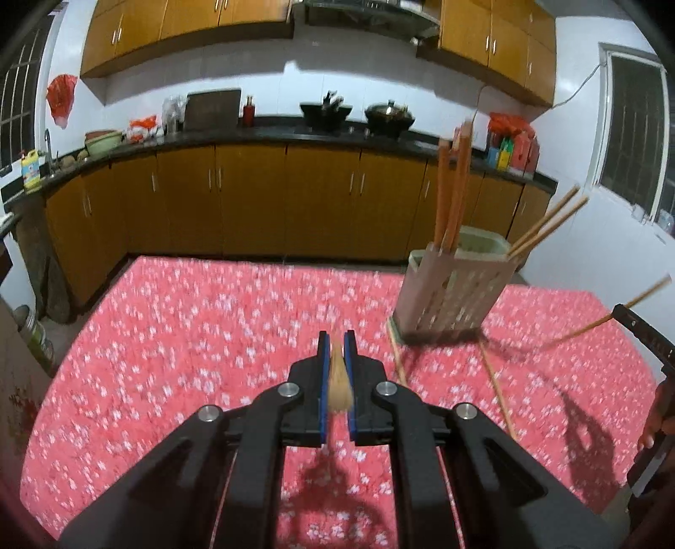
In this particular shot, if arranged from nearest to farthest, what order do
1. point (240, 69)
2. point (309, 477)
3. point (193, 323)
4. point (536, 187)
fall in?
point (309, 477), point (193, 323), point (240, 69), point (536, 187)

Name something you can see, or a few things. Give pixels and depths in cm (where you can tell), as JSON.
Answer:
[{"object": "wooden chopstick", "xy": [338, 382]}, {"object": "kitchen counter", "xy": [270, 135], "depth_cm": 112.2}, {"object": "red flowered tablecloth", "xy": [203, 338], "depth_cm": 28.2}, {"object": "pale slotted utensil holder", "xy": [454, 296], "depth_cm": 27.4}]

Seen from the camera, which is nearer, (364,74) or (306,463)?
(306,463)

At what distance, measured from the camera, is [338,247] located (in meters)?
1.52

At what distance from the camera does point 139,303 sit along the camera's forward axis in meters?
0.30

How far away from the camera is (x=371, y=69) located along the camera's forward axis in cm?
136.1

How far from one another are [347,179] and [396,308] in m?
1.09

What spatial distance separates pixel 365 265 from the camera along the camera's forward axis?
162.9 cm

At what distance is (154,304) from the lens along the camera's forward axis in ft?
1.02

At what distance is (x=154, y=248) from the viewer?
1.37m

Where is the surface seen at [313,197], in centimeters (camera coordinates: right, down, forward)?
(-12.3, -41.1, 132.7)

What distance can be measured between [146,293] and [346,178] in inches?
45.21

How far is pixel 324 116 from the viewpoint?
4.071 ft

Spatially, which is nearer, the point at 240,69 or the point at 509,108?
the point at 240,69

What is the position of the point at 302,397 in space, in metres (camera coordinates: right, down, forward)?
(-0.011, 0.039, 0.077)

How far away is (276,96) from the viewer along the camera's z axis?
1419mm

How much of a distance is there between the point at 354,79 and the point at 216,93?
3.115ft

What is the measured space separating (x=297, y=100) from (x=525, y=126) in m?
1.76
